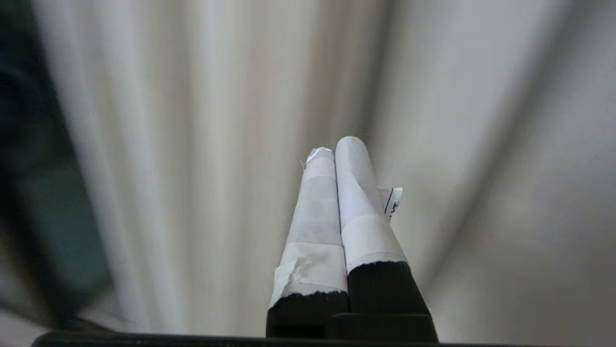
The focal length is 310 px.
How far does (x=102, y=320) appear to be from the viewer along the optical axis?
1263mm

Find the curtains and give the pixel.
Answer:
(202, 159)
